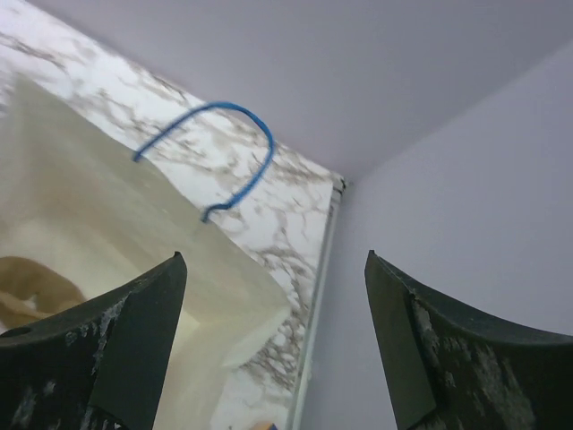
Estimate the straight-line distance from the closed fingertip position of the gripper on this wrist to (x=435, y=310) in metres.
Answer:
0.077

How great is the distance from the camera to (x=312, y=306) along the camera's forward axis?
0.641 m

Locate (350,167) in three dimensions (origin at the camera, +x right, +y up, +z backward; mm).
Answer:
(131, 104, -748)

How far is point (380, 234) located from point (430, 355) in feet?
1.821

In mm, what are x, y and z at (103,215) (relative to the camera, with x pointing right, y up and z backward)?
(-207, 2, -390)

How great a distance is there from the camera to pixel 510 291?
0.374m

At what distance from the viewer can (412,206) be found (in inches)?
22.59

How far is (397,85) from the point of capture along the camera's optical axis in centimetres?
53.6

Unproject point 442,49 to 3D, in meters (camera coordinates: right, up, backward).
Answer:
(0.207, 0.225, -0.469)

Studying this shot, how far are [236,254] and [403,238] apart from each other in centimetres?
34.1

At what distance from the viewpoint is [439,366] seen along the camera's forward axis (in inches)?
3.01

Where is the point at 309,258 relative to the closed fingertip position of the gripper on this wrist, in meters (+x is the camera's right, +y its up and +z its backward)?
(0.044, -0.059, -0.515)

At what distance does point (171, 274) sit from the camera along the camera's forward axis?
13.0cm

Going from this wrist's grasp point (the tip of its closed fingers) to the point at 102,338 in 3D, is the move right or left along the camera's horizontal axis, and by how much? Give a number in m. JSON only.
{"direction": "left", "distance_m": 0.038}

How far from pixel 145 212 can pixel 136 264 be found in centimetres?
18.1

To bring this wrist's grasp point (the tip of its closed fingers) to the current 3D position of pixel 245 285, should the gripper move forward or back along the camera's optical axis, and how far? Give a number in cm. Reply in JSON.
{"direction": "forward", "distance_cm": 18.9}

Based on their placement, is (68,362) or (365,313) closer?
(68,362)

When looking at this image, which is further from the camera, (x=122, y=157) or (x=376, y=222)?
(x=376, y=222)

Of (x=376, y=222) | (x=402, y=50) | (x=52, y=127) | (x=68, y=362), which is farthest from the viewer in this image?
(x=376, y=222)

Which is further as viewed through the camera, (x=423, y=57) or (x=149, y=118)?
(x=149, y=118)

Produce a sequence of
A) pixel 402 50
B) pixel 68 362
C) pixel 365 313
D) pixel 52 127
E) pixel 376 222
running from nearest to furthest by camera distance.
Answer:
pixel 68 362 → pixel 52 127 → pixel 402 50 → pixel 365 313 → pixel 376 222

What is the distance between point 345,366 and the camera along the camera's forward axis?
55.9 centimetres

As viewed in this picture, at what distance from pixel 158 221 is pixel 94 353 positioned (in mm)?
278

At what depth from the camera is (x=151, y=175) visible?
0.294 metres

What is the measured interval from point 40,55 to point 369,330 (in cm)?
67.0

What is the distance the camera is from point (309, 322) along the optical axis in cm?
62.7

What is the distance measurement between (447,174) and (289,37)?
12.23 inches
